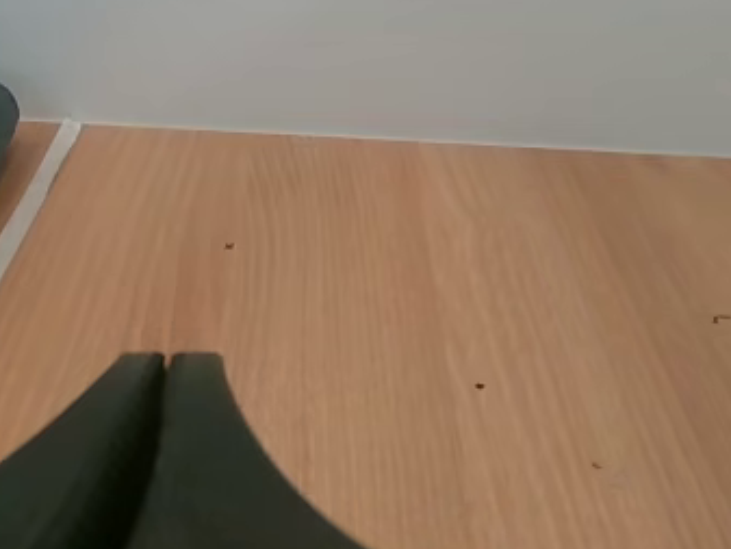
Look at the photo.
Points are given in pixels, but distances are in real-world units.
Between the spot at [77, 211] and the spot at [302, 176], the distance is 12.0 centimetres.
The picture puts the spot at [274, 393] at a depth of 32.0 centimetres.
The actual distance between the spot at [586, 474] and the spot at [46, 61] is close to 35.1 centimetres.
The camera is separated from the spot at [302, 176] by 44.9 centimetres.
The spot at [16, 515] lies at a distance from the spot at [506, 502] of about 23.9 centimetres.
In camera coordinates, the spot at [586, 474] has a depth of 30.5 centimetres.
